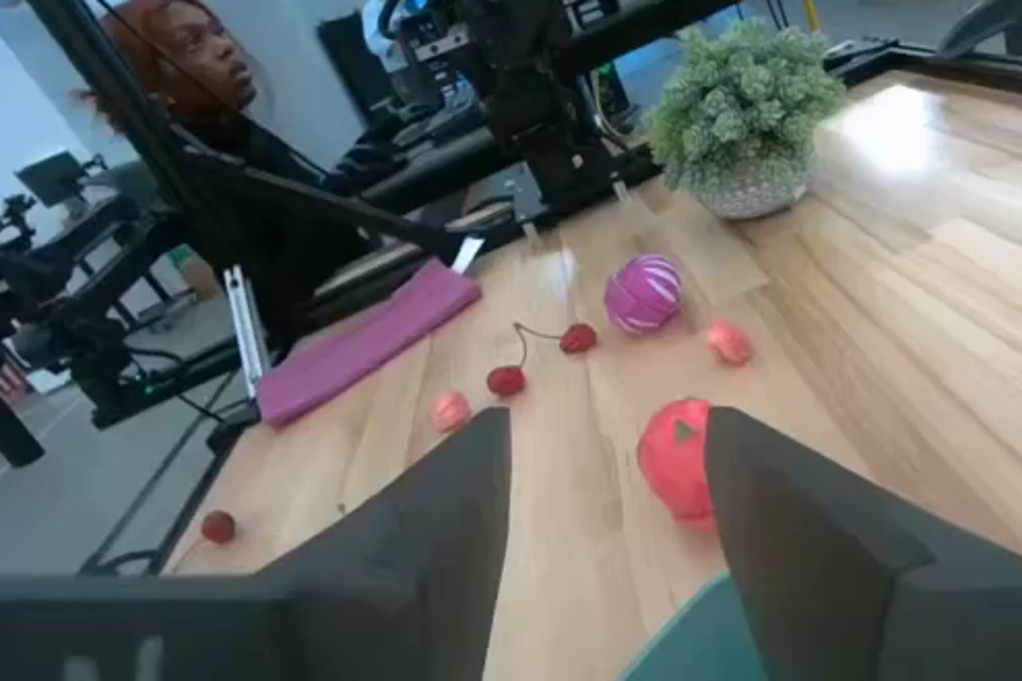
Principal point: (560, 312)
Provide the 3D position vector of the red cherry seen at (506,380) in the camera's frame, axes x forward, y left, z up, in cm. [46.4, 3.4, -4.6]
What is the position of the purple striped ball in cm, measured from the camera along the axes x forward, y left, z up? [44.1, -5.8, 1.6]
